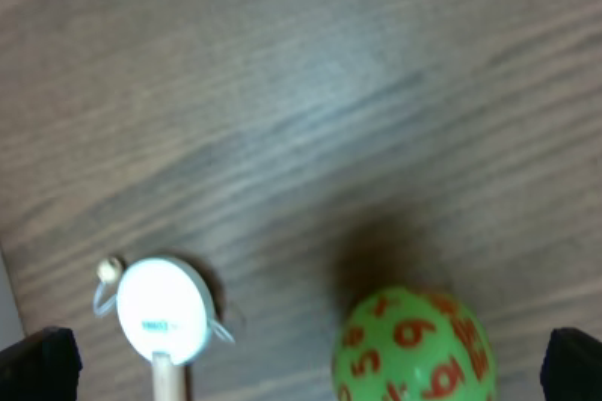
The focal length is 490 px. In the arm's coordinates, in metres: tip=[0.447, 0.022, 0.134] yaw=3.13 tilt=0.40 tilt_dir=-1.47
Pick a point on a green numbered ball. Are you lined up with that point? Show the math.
Green numbered ball: pixel (414, 362)
Going straight down, the gripper lands at: (319, 242)
Offset right in the picture ≈ 0.034 m
Offset up in the picture ≈ -0.032 m
Picture right, in the arm's axes = (cos(yaw), sin(yaw)) = (cos(3.13), sin(3.13)) = (-1.000, 0.012)
Picture up, in the arm's axes = (-sin(yaw), cos(yaw)) = (-0.012, -1.000)
Move = offset right × picture right + offset up × picture up = 0.034 × (-1.000, 0.012) + (-0.032) × (-0.012, -1.000) = (-0.034, 0.032) m
New position = tip + move = (0.447, 0.022) + (-0.034, 0.032) = (0.413, 0.054) m
Length of the move = √((-0.034)² + 0.032²) = 0.047 m
Lined up (within 0.02 m)? 0.047 ≥ 0.02, so no
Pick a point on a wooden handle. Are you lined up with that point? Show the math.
Wooden handle: pixel (168, 374)
Going straight down, the gripper lands at: (319, 242)
Offset right in the picture ≈ -0.071 m
Offset up in the picture ≈ -0.062 m
Picture right, in the arm's axes = (cos(yaw), sin(yaw)) = (cos(3.13), sin(3.13)) = (-1.000, 0.012)
Picture up, in the arm's axes = (-sin(yaw), cos(yaw)) = (-0.012, -1.000)
Move = offset right × picture right + offset up × picture up = -0.071 × (-1.000, 0.012) + (-0.062) × (-0.012, -1.000) = (0.072, 0.061) m
New position = tip + move = (0.447, 0.022) + (0.072, 0.061) = (0.519, 0.083) m
Length of the move = √(0.072² + 0.061²) = 0.094 m
Lined up (within 0.02 m)? 0.094 ≥ 0.02, so no
